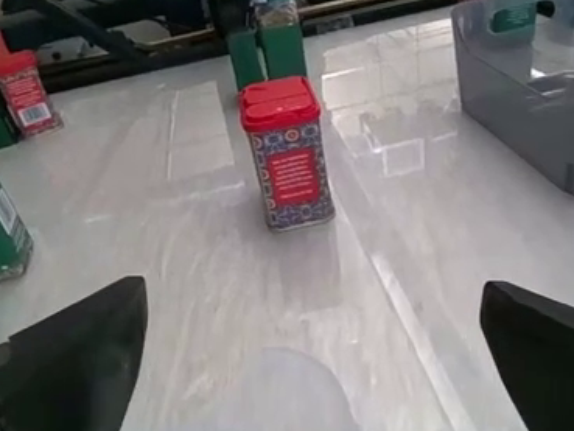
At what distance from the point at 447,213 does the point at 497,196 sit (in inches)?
1.40

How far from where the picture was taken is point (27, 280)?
13.06 inches

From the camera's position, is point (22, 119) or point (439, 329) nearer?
point (439, 329)

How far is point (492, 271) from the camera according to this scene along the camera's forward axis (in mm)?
275

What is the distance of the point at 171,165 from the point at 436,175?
0.218 metres

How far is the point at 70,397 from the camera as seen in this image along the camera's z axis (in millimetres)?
72

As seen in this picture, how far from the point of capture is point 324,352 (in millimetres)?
249

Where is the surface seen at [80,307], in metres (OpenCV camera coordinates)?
(-0.037, 0.016, 0.088)

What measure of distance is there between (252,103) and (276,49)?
8.08 inches

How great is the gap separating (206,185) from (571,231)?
0.250 metres

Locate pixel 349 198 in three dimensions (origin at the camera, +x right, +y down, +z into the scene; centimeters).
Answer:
(4.2, -1.2, 35.2)

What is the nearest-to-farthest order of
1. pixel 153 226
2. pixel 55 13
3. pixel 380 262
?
pixel 380 262 < pixel 153 226 < pixel 55 13

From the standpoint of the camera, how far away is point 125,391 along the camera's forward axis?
0.302 ft

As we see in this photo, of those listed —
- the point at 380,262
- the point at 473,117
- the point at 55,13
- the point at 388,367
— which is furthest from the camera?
the point at 55,13

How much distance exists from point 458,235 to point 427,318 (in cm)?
6.8

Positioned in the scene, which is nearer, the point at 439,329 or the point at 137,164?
the point at 439,329

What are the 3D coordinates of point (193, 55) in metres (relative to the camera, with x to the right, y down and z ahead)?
(-0.129, -0.220, 0.690)

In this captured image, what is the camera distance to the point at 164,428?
22.6cm

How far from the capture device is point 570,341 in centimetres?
8.2

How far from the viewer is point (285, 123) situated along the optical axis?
1.042 feet

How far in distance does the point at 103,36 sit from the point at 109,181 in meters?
0.350

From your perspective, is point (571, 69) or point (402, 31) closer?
point (571, 69)

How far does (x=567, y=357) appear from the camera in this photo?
0.083m
